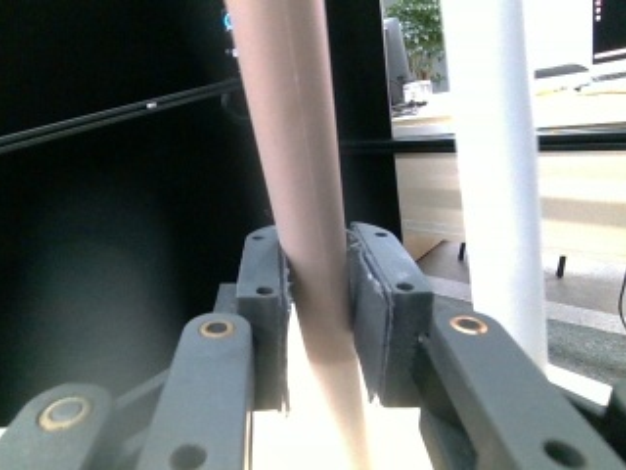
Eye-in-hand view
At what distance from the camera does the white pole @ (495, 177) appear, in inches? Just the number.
4.3
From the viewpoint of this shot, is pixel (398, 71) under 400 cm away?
Yes.
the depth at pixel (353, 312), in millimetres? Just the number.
99
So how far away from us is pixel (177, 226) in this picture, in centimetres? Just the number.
134.4
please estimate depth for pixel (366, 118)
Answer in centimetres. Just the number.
130.4
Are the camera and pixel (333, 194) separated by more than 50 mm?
Yes.
